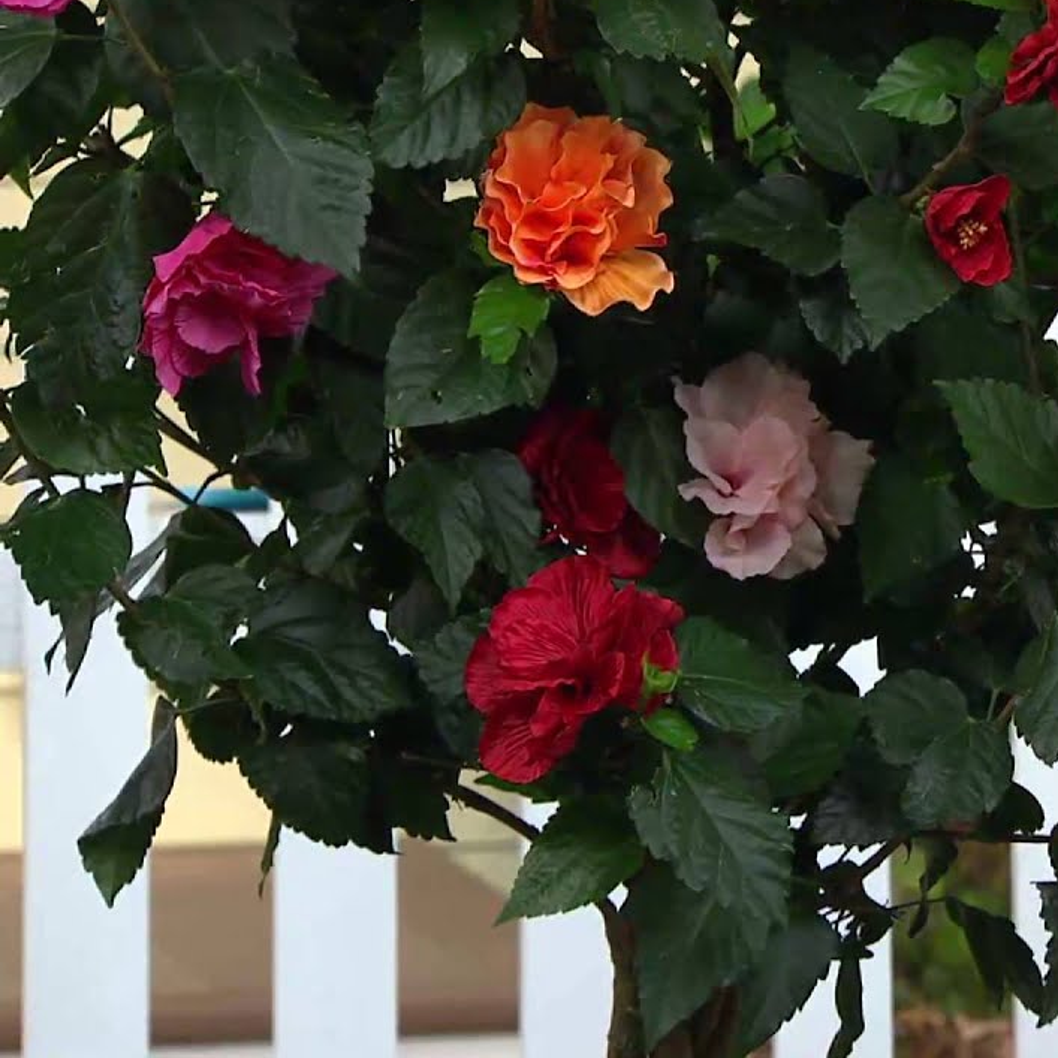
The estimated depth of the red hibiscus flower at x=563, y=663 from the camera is 1.5 m.
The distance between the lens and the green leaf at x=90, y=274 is 1.5 m.
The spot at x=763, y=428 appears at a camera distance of 1.6 m.
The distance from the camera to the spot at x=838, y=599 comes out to 1.7 m.
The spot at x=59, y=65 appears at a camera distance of 1.5 m.
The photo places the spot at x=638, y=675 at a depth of 1.5 m.
